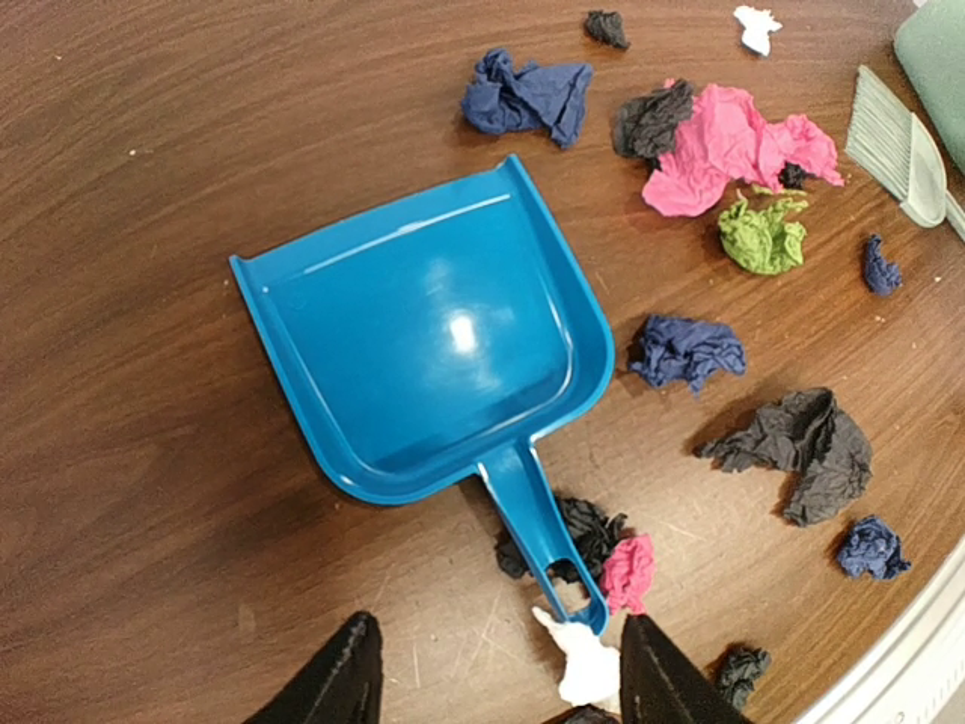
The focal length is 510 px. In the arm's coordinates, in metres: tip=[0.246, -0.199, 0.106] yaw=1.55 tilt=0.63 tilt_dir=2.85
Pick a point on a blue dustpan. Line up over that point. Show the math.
Blue dustpan: at (433, 331)
Going straight down, the gripper lands at: (452, 557)
Offset right in the picture ≈ -0.010 m
Offset up in the picture ≈ 0.087 m
Picture right, in the arm's axes = (cos(yaw), sin(yaw)) = (cos(1.55), sin(1.55)) = (0.021, 1.000)
Picture up, in the arm's axes = (-sin(yaw), cos(yaw)) = (-1.000, 0.021)
Move = offset right × picture right + offset up × picture up = -0.010 × (0.021, 1.000) + 0.087 × (-1.000, 0.021) = (-0.087, -0.008) m
Goal = tip + move = (0.246, -0.199) + (-0.087, -0.008) = (0.159, -0.207) m
Length of the move = √((-0.087)² + (-0.008)²) = 0.087 m
Lined up to begin with (within 0.02 m)? 0.087 ≥ 0.02, so no
